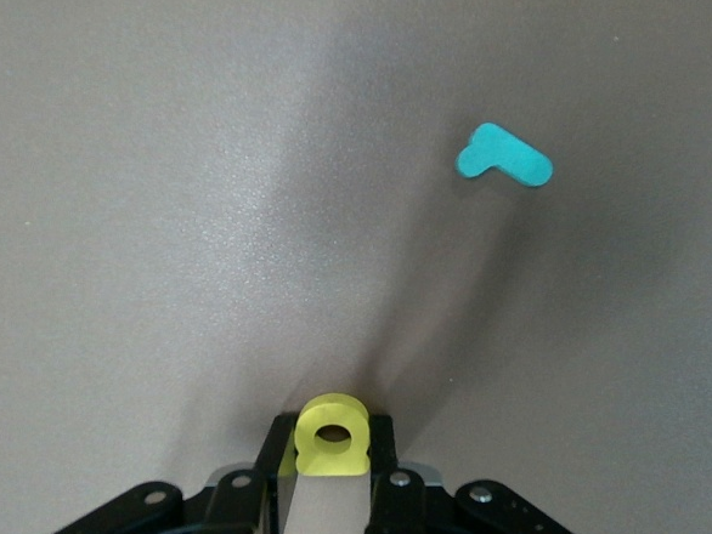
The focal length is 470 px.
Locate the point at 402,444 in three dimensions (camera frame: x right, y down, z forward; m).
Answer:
(0.015, 0.059, 0.155)

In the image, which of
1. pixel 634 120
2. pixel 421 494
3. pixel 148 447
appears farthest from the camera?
pixel 148 447

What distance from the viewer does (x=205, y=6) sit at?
14.0 cm

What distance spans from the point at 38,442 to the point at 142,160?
10.4cm

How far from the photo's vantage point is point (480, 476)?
15.5 cm

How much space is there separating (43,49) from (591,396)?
0.667ft

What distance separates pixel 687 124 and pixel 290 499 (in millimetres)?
168

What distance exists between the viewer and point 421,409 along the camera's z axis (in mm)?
153

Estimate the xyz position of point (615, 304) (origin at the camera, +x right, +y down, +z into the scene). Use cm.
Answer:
(8.1, 1.2, 14.5)

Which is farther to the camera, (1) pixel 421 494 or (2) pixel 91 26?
(2) pixel 91 26

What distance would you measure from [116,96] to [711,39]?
0.583 feet

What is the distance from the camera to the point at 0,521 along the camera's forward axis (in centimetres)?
16.7

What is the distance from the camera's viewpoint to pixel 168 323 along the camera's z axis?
0.505 feet

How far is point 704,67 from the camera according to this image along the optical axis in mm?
135

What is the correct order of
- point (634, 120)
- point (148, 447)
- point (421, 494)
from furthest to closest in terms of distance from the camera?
point (148, 447)
point (634, 120)
point (421, 494)

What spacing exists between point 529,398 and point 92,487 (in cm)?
15.2

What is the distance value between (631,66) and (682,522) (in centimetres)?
14.7

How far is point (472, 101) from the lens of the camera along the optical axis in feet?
0.458

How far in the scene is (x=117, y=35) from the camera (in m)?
0.143

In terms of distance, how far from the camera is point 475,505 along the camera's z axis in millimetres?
105

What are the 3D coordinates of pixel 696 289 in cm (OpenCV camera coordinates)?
(10.6, 0.7, 14.3)

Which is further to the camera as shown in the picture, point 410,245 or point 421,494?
point 410,245

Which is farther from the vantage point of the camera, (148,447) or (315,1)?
(148,447)
